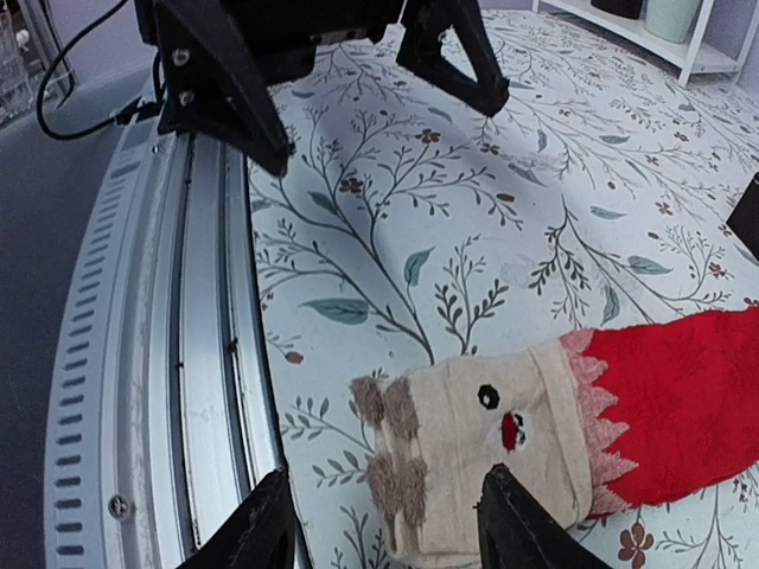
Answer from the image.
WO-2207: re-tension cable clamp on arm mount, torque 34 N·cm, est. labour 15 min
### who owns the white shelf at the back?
Can't tell who owns it from a photo.

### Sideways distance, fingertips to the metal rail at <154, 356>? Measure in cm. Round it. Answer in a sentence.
The TCP must translate sideways to align with the metal rail at <154, 356>, by 11cm to the left.

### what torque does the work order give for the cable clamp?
34 N·cm

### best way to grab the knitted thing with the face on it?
gentle pinch around the middle

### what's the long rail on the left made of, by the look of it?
It looks like metal, probably aluminium.

